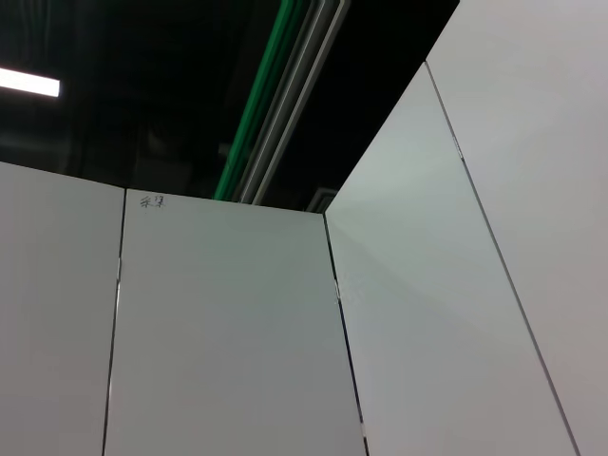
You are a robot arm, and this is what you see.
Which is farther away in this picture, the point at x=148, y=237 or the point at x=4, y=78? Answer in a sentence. Ranking the point at x=148, y=237 and the point at x=4, y=78 by depth, the farther comes out as the point at x=4, y=78.
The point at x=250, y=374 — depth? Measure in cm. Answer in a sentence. The distance between the lens and the point at x=250, y=374 is 96.6 cm.
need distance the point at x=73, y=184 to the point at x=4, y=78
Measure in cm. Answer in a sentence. The distance of the point at x=73, y=184 from the point at x=4, y=78 is about 226.1 cm.
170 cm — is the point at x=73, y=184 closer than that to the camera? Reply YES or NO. YES
